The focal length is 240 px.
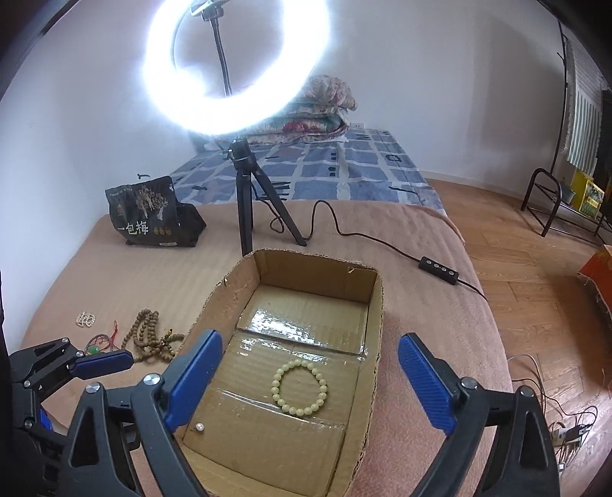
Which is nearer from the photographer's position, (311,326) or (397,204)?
(311,326)

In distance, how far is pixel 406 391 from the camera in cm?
21.3

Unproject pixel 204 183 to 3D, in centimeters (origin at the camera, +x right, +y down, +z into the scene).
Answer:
(-33.3, -26.8, 67.9)

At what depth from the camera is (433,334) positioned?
10.29 inches

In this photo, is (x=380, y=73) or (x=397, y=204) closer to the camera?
(x=397, y=204)

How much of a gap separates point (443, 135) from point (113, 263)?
1.787 metres

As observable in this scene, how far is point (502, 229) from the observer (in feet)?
3.244

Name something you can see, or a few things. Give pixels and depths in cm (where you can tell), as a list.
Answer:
- small pearl bracelet (85,319)
- black tripod (248,199): 31.5 cm
- pale green bead bracelet (300,387)
- single pearl earring (199,427): 18.2 cm
- black printed bag (152,215): 38.7 cm
- open cardboard box (376,305)

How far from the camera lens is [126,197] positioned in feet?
1.207

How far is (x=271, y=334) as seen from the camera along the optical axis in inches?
10.67

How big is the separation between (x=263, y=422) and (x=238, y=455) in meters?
0.046

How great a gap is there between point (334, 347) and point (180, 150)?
3.628 feet

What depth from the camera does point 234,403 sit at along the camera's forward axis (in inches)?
8.17

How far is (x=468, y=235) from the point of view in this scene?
951mm

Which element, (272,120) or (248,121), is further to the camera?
(272,120)

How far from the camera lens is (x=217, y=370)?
23.6 cm

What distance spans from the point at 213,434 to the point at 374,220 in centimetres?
43.5

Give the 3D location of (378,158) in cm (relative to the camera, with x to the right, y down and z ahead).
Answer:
(26.7, -40.6, 79.7)
